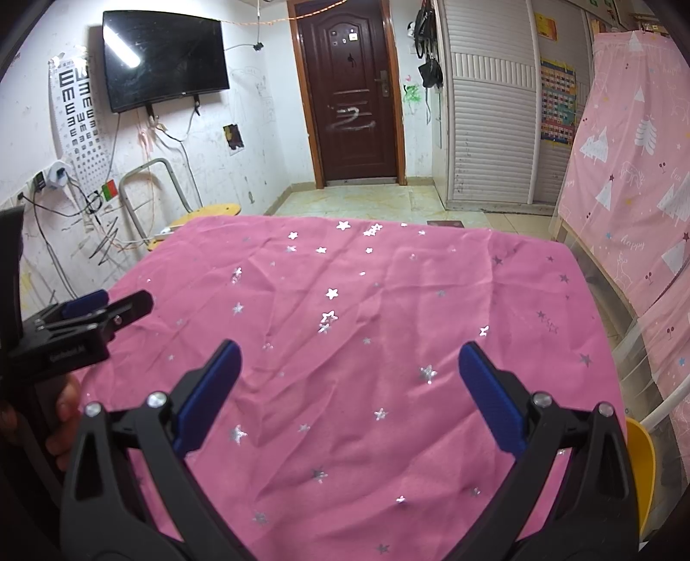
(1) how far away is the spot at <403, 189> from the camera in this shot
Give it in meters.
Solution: Looks like 2.38 m.
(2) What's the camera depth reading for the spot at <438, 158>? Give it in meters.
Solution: That's 1.99 m.
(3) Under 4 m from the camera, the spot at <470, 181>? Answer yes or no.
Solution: Yes.
